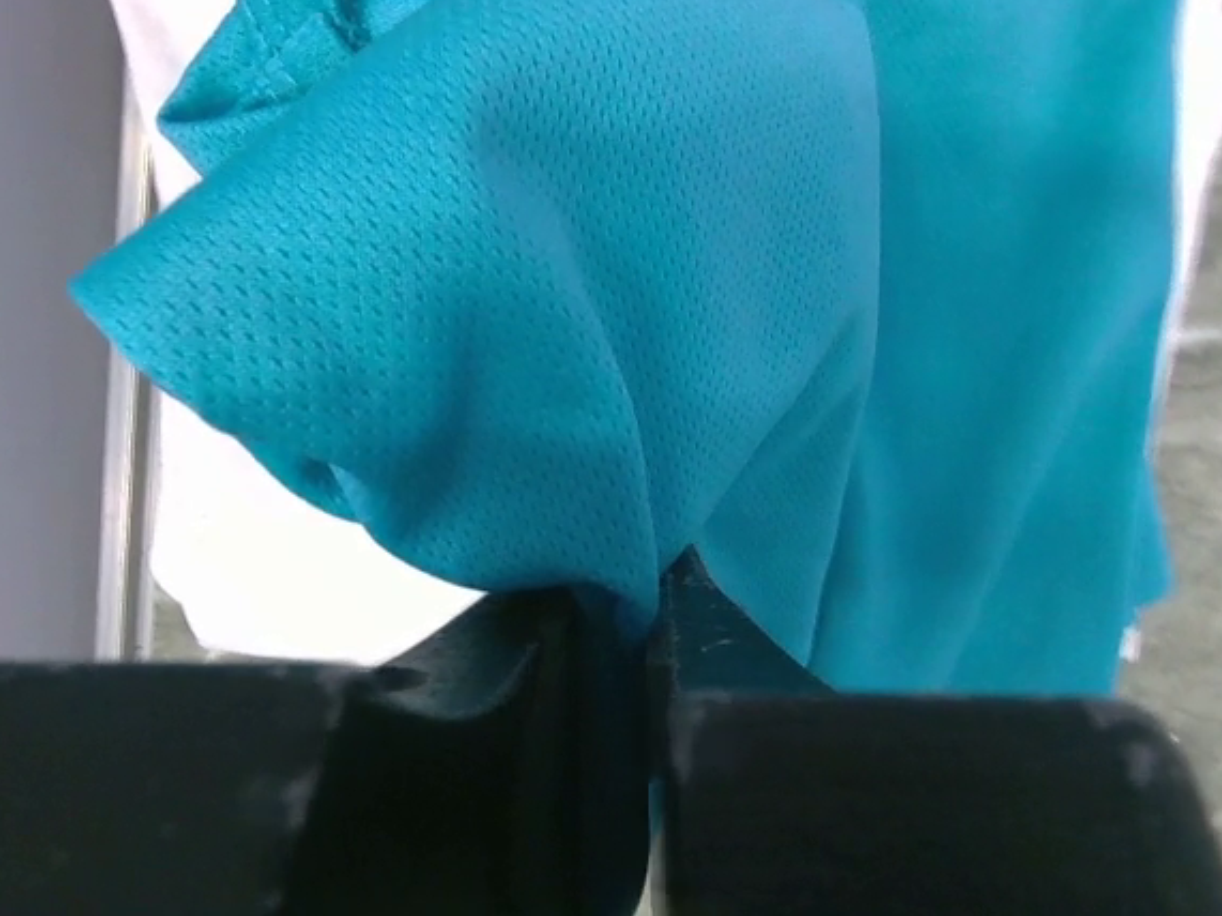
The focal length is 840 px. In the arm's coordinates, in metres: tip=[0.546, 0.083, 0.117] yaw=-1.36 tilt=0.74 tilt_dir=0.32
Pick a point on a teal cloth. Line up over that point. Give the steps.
Teal cloth: pixel (587, 257)
Spot straight below the gripper: (675, 446)
Gap right in the image: about 0.002 m
Gap up in the image: about 0.044 m
Image right, in the arm's axes = (cos(yaw), sin(yaw)) = (cos(-1.36), sin(-1.36)) = (0.209, -0.978)
Image up, in the arm's axes = (-sin(yaw), cos(yaw)) = (0.978, 0.209)
Move = gap right * image right + gap up * image up = 0.002 * (0.209, -0.978) + 0.044 * (0.978, 0.209) = (0.043, 0.007) m
New position = tip + move = (0.546, 0.083) + (0.043, 0.007) = (0.589, 0.090) m
Length of the move = sqrt(0.043^2 + 0.007^2) = 0.044 m
Lined up before moving (within 0.02 m)? 0.044 >= 0.02, so no
